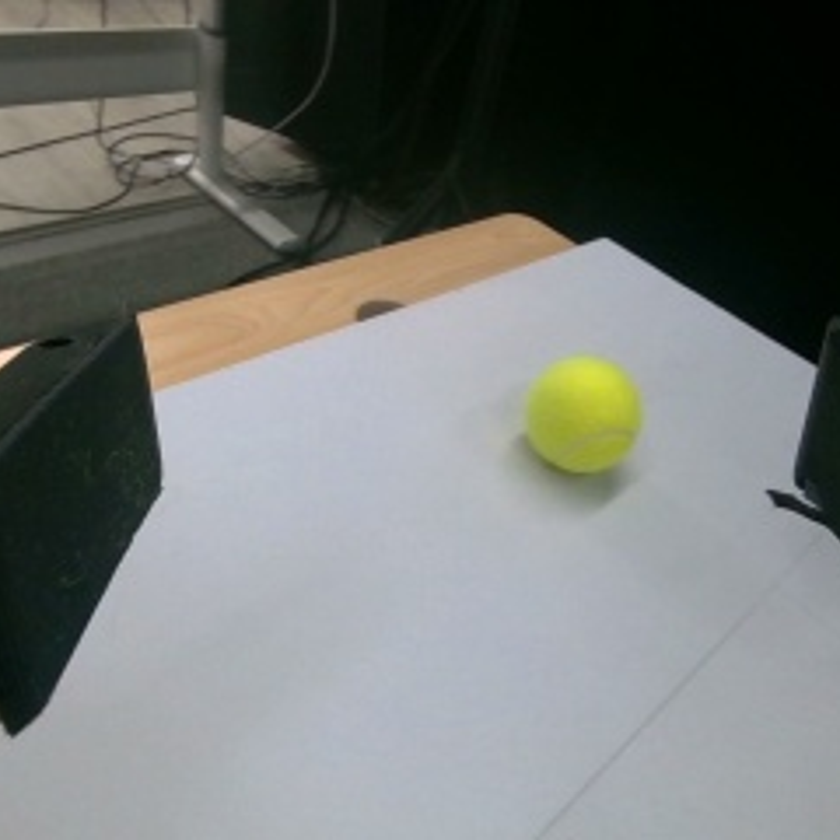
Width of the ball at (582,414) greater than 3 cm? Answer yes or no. Yes.
